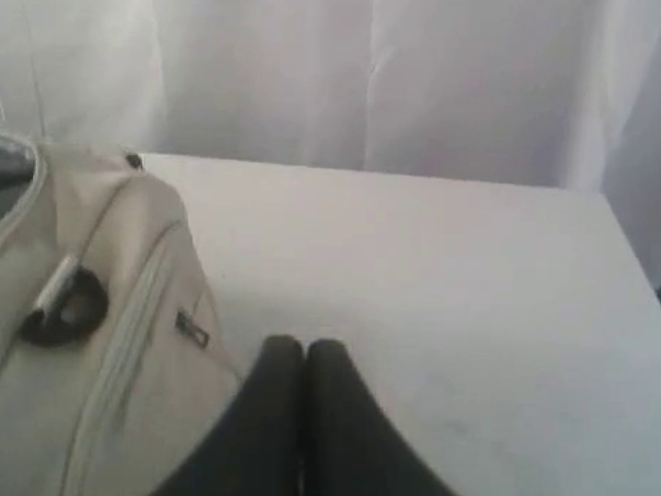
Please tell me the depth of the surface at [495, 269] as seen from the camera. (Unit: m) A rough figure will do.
0.67
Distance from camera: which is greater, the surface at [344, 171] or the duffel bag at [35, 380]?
surface at [344, 171]
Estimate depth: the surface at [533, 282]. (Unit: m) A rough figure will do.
0.66
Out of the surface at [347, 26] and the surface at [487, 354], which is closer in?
surface at [487, 354]
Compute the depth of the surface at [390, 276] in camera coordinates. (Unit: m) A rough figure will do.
0.65
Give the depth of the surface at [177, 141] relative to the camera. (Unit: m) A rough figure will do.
0.88
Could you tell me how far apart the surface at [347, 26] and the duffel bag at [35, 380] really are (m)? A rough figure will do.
0.59
